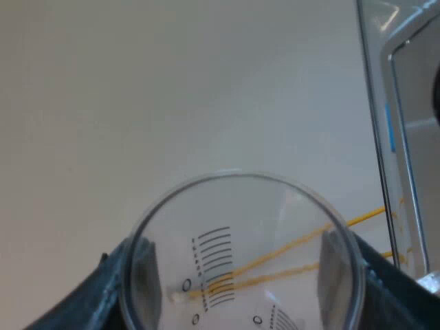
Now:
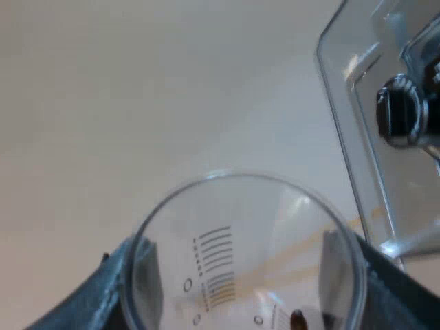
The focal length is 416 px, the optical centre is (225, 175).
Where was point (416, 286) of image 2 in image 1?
on the gripper
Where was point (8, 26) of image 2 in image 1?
out of view
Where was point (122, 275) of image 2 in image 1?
on the gripper
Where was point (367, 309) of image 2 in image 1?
on the gripper
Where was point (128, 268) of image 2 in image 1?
on the gripper
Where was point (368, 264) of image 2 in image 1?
on the gripper
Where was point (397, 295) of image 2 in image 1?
on the gripper
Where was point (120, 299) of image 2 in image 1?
on the gripper
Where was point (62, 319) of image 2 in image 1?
on the gripper
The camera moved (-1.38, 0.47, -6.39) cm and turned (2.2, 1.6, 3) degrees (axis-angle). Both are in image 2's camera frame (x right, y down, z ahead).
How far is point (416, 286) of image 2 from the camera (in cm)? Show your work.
Match in image 1: it moves with the camera, so can't triangulate
Depth by eye: about 8.6 cm
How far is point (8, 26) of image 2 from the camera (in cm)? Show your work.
Match in image 1: out of view, so can't triangulate
Depth by eye: about 47.5 cm
